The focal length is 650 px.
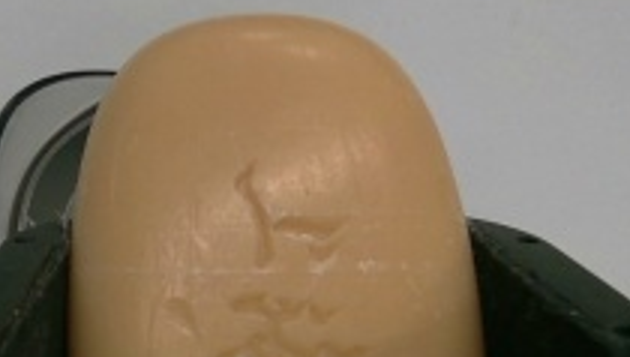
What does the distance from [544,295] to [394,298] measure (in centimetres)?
1.7

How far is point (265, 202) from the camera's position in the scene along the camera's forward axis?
3.12 inches

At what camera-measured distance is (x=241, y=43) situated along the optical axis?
0.091 m

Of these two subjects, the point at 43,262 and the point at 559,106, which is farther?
the point at 559,106

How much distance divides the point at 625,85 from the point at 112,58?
16.4 centimetres

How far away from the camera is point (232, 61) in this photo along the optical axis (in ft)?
0.292

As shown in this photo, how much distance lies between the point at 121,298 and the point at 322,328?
0.024m

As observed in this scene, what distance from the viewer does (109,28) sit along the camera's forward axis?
8.06 inches

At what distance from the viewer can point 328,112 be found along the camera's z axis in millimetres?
87

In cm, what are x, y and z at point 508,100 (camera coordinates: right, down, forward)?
(5.9, -2.4, 21.9)

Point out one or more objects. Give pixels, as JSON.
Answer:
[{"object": "small clear dish", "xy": [40, 163]}]

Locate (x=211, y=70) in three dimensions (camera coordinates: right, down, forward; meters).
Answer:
(-0.014, -0.015, 0.088)

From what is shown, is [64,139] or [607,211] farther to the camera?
[607,211]

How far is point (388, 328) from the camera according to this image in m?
0.077

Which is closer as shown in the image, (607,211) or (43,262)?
(43,262)

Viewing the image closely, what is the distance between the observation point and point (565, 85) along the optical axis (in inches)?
8.93

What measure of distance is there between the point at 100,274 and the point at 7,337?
0.015 metres

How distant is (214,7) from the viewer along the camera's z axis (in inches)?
8.52
